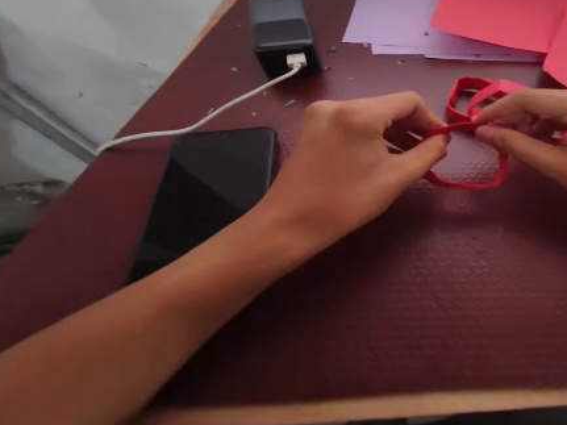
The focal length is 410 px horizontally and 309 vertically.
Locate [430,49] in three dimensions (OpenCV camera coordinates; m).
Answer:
(0.140, -0.219, 0.374)

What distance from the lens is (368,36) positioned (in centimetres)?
40.9

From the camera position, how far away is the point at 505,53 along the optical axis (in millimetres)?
345

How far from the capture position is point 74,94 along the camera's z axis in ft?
3.291

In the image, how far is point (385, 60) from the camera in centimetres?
38.6

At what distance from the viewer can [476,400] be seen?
0.769 feet

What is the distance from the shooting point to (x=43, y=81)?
966 mm

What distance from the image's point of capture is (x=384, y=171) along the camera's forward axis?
0.220 metres

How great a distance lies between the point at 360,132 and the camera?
205 millimetres

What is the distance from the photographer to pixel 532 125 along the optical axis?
0.805 feet
